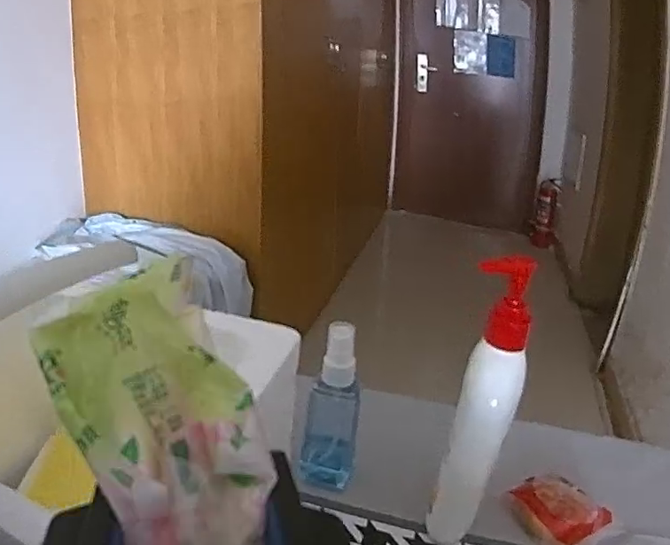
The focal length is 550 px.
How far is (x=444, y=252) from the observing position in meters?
3.229

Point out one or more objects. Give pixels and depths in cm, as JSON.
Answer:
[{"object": "foam box", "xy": [266, 362], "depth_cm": 25.2}, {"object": "red packet", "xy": [558, 512], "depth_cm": 35.4}, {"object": "blue spray bottle", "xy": [332, 415], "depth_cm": 37.3}, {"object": "green tissue pack", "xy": [164, 424], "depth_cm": 9.8}, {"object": "white pump bottle", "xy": [483, 424], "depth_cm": 31.2}]

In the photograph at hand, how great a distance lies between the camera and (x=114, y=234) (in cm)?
145.8

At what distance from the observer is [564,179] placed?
10.973 ft

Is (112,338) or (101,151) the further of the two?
(101,151)

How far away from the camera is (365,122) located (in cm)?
269.6

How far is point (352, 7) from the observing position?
2.164 m

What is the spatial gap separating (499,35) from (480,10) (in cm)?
20.2

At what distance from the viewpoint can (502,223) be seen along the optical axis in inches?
148.48

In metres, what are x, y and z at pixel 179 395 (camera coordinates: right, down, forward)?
(-0.031, 0.025, 0.104)

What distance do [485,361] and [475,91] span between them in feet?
11.686

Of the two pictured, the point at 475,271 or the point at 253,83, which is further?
the point at 475,271

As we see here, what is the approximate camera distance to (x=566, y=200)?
325.5cm

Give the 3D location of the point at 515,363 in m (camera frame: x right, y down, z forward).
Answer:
(0.110, 0.051, 0.310)

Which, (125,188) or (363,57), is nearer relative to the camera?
(125,188)

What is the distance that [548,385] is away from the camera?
6.500 ft

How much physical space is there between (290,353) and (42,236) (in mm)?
1400

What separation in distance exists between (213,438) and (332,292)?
241.3 cm
